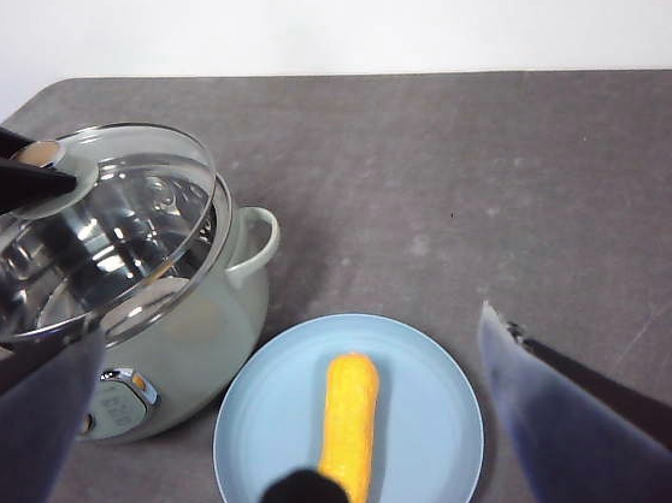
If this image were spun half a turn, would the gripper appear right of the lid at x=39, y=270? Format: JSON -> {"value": "no"}
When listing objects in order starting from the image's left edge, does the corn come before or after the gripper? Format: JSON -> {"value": "after"}
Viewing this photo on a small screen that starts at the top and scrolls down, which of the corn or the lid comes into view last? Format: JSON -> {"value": "the corn"}
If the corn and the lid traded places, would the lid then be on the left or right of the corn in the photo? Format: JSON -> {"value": "right"}
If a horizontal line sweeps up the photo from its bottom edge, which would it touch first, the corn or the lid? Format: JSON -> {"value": "the corn"}
